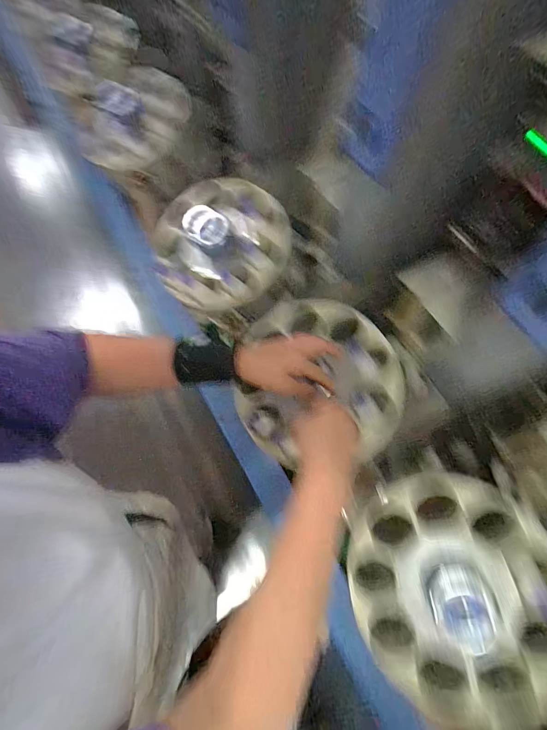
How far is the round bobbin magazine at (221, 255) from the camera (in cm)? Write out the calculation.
Opposite edges: (152, 246), (291, 246)
Physical size ≈ 25.6 cm
Size in pixels = 291 − 152 = 139 px
Focal length ≈ 340 px
Distance from the camera = focal length × physical size ÷ size in pixels = 340 × 25.6 ÷ 139 = 62.6 cm
